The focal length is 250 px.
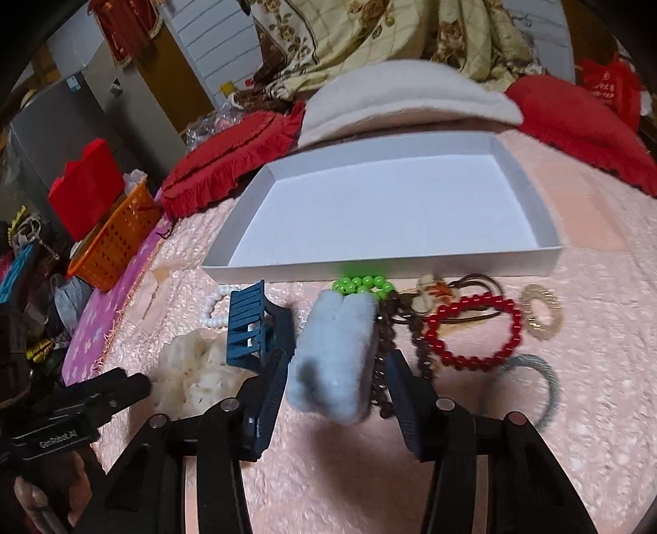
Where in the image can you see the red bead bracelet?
(472, 328)

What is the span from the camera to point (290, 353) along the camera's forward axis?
0.605 ft

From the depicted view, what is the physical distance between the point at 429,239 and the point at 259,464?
22.3cm

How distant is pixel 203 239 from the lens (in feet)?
1.147

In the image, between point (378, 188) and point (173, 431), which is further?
point (378, 188)

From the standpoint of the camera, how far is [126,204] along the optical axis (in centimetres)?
43.2

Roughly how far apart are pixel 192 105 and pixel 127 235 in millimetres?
1015

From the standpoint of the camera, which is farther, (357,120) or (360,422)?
(357,120)

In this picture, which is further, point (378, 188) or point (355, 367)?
point (378, 188)

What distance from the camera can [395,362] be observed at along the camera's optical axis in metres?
0.108

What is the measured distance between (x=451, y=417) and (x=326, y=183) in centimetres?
30.8

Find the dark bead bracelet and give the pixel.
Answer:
(388, 316)

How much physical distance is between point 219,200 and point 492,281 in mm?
437

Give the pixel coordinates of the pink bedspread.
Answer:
(575, 410)

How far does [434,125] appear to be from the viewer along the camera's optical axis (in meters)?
0.337

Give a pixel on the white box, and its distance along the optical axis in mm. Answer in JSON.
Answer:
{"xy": [369, 269], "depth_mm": 186}

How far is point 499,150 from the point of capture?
0.735 feet

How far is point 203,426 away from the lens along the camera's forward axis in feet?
0.210

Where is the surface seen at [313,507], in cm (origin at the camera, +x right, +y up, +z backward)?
(-1.1, -13.5, -11.5)

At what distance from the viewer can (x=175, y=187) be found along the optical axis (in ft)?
1.352

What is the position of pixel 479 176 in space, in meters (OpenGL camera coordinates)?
(0.170, 0.132, -0.231)
